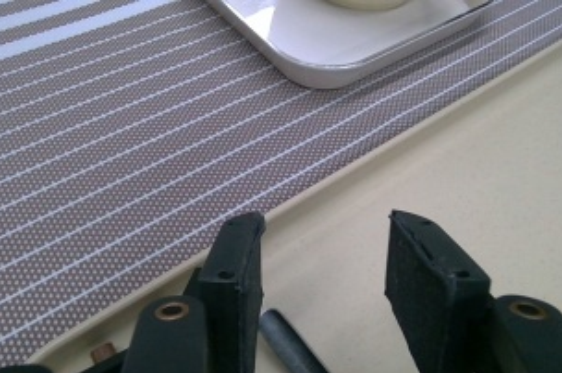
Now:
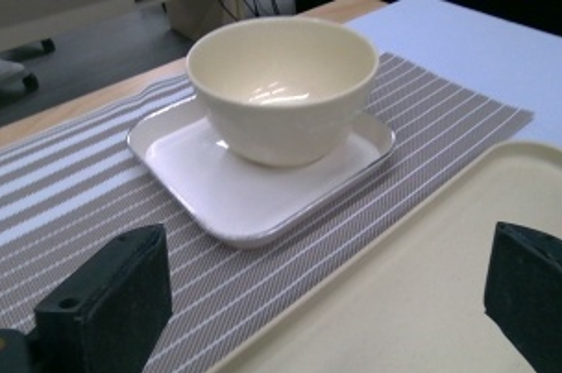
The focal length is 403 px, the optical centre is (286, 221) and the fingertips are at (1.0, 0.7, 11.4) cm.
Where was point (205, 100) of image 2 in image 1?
out of view
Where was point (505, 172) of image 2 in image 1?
out of view
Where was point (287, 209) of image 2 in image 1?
[363, 51]
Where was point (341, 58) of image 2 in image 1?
out of view
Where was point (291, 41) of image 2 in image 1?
out of view
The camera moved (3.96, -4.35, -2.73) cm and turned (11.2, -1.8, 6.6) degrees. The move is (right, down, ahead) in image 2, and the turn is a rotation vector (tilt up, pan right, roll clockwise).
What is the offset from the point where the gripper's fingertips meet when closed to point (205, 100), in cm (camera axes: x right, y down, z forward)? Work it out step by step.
In image 1: out of view, so can't triangulate
Estimated depth ≈ 23.1 cm
Right of the camera = (x - centre x) · depth / focal length = (205 - 286) · 23.1 / 403 = -4.6 cm
Down from the camera = (y - centre y) · depth / focal length = (100 - 221) · 23.1 / 403 = -6.9 cm
Offset = (right, down, depth) - fingertips = (-4.6, -6.9, 23.1) - (1.0, 0.7, 11.4) = (-5.6, -7.6, 11.7) cm
Is that point where the fingertips would close? no
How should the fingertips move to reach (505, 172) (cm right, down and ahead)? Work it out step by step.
In image 1: out of view, so can't triangulate
Estimated depth ≈ 26.9 cm
Right of the camera ≈ 14.8 cm
Down from the camera ≈ -3.3 cm
Offset = (right, down, depth) - fingertips = (14.8, -3.3, 26.9) - (1.0, 0.7, 11.4) = (13.8, -4.0, 15.5) cm
Is that point where the fingertips would close? no
